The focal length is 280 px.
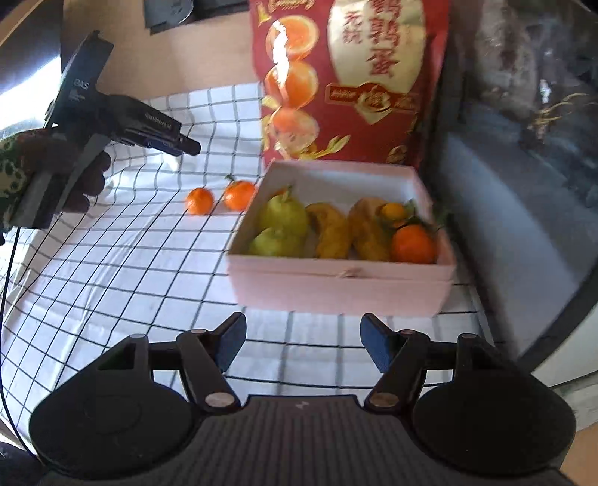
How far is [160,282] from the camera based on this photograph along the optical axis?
11.66 inches

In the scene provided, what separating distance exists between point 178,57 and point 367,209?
17.11 inches

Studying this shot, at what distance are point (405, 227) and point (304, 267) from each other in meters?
0.113

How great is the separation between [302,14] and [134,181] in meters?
0.403

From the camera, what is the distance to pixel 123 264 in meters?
0.320

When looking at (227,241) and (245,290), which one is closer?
(245,290)

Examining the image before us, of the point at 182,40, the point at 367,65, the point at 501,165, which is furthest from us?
the point at 182,40

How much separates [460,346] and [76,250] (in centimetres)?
50.3

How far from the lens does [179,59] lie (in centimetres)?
38.3

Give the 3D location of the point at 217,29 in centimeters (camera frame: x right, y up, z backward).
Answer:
(-14.5, 37.9, -34.6)

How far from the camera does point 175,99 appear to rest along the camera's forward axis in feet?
1.423

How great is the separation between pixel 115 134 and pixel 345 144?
0.275 m

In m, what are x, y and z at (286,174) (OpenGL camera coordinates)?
(-0.022, 0.107, -0.374)

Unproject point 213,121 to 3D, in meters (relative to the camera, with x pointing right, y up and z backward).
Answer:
(-0.164, 0.244, -0.461)

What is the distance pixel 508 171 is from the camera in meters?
0.225

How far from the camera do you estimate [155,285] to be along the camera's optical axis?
293mm

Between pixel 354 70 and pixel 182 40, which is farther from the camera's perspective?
pixel 182 40

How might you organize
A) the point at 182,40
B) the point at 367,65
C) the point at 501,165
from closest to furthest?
the point at 501,165, the point at 367,65, the point at 182,40

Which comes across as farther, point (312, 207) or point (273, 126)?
point (273, 126)

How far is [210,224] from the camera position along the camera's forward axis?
0.375 meters

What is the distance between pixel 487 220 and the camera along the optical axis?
9.01 inches

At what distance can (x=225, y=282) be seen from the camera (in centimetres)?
29.5

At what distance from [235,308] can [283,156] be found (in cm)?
24.6
